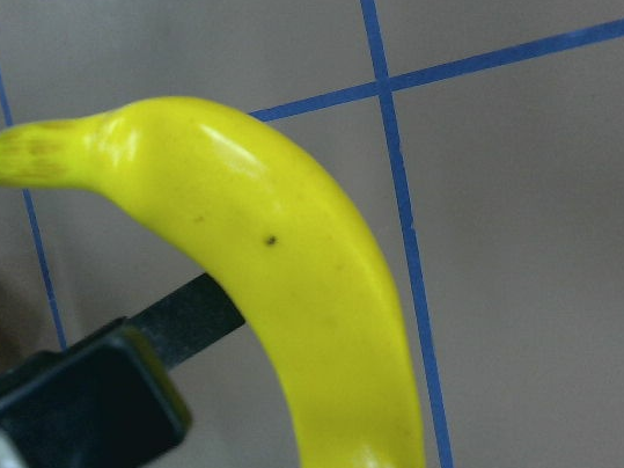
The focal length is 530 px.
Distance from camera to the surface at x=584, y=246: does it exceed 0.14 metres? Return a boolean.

true

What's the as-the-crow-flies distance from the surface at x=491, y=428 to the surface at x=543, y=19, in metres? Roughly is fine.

0.29 metres

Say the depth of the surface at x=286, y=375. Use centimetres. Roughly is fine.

11 centimetres

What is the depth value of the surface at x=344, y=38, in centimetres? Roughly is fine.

38 centimetres

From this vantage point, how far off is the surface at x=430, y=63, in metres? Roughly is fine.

0.36 metres

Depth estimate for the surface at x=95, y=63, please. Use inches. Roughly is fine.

19 inches

